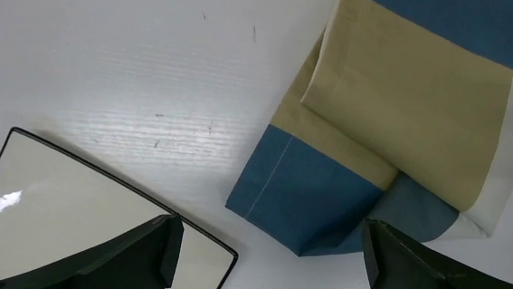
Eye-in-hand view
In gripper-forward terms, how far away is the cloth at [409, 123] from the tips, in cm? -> 15.9 centimeters.
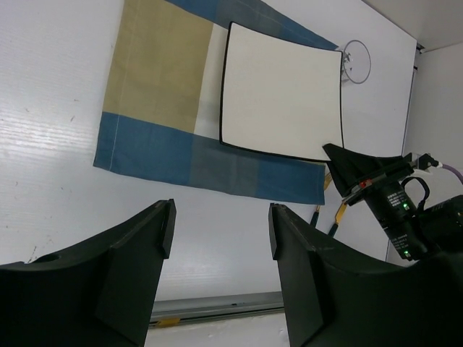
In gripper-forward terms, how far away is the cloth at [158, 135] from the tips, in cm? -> 25.2 centimeters.
